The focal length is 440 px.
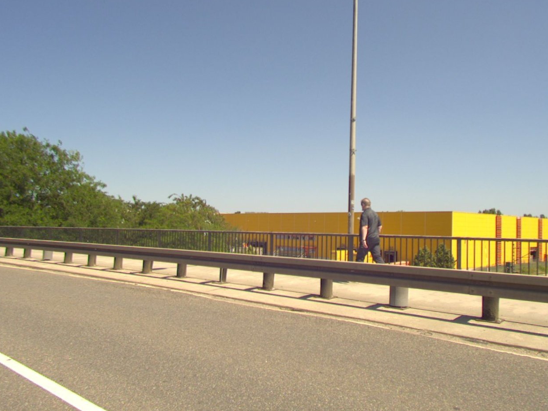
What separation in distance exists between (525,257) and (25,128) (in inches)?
1357

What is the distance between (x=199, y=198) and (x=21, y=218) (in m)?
22.8

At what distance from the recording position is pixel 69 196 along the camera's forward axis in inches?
1281

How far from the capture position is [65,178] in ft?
109

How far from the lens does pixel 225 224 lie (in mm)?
47763

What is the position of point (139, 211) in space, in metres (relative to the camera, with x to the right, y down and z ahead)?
(-14.31, 0.64, 47.35)

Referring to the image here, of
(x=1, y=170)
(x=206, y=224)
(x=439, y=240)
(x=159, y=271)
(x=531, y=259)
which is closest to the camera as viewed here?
(x=531, y=259)

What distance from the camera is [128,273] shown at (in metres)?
11.0

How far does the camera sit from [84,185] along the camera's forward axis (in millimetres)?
35593

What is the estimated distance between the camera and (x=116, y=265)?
514 inches

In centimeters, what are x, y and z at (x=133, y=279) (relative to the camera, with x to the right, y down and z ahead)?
(-319, 163, 1003)

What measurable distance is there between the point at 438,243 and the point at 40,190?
1396 inches

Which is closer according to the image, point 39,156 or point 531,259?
point 531,259

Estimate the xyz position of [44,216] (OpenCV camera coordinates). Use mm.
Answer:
(-16441, 758, 31862)

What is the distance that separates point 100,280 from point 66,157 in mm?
28127

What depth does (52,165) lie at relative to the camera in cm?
3491

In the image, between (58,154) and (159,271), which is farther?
(58,154)

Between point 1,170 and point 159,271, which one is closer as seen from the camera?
point 159,271

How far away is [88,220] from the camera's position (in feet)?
116

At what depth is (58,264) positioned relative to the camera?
1330 centimetres

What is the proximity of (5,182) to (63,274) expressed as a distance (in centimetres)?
2316

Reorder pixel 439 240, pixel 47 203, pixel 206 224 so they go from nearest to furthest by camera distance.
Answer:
pixel 439 240
pixel 47 203
pixel 206 224

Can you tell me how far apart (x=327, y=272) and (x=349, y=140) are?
4.51m
